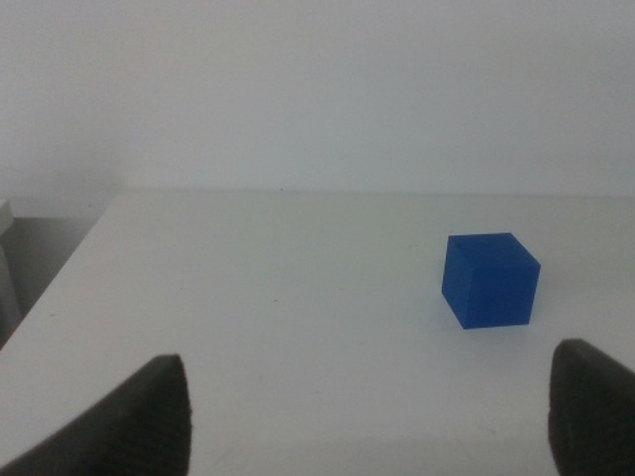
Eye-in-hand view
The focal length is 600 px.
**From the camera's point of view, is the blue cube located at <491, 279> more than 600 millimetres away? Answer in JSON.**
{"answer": false}

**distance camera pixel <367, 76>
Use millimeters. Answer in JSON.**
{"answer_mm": 608}

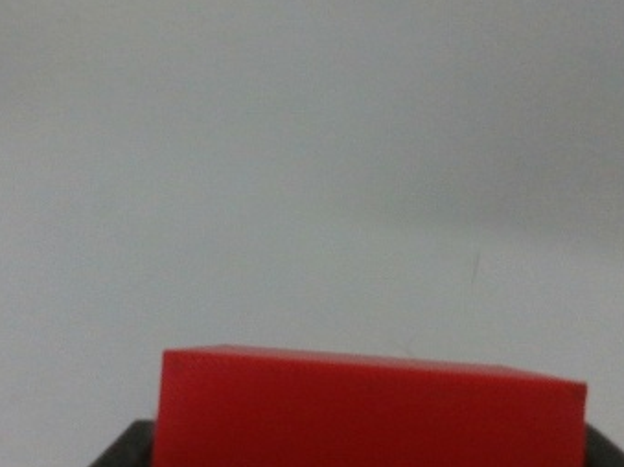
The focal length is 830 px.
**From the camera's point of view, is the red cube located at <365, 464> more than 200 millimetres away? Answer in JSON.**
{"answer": false}

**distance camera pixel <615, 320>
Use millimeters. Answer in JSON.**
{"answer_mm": 264}

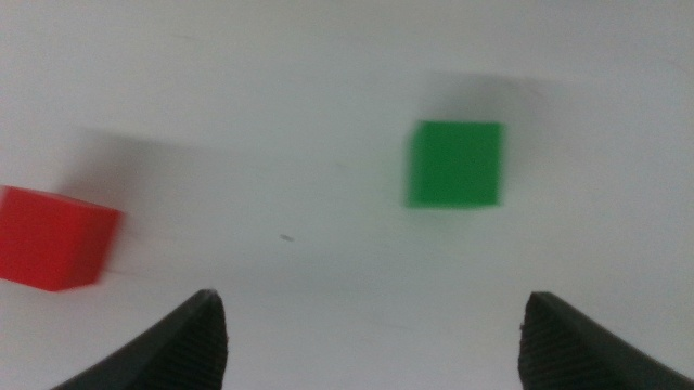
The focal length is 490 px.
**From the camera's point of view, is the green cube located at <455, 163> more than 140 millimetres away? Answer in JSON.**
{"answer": true}

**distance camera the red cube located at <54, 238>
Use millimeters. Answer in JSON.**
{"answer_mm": 269}

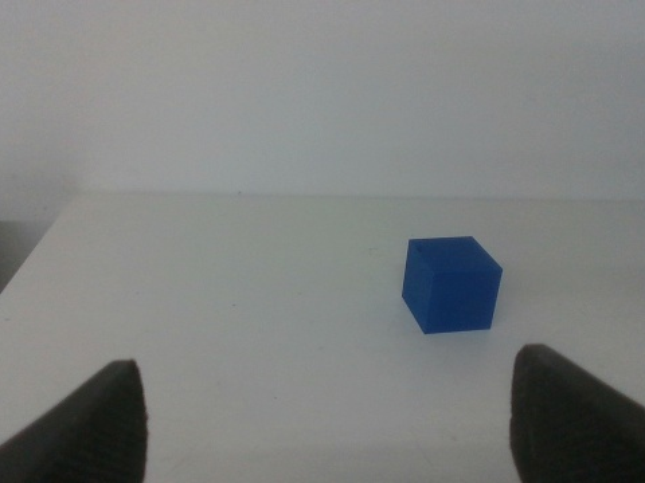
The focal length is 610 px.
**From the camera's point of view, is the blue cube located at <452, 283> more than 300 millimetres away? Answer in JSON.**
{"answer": true}

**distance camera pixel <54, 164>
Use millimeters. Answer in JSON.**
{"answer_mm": 643}

